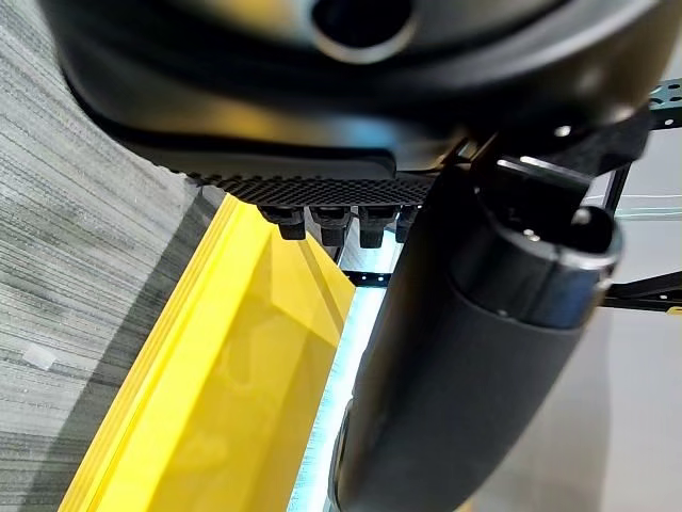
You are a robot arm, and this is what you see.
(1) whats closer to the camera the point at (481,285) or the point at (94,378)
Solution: the point at (481,285)
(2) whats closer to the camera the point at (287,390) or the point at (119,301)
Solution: the point at (119,301)
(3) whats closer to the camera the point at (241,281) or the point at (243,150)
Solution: the point at (243,150)
